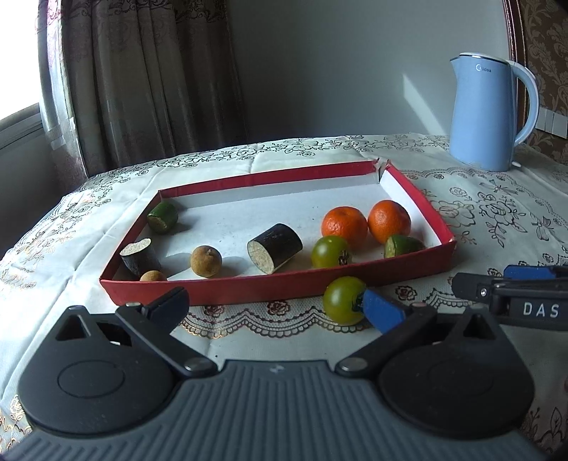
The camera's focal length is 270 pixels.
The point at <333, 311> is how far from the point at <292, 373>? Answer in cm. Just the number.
11.9
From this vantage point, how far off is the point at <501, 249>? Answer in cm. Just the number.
21.3
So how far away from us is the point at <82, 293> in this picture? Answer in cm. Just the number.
22.4
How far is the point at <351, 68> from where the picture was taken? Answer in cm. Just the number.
93.9
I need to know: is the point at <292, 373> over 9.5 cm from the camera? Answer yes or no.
no
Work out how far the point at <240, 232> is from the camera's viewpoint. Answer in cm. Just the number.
29.5
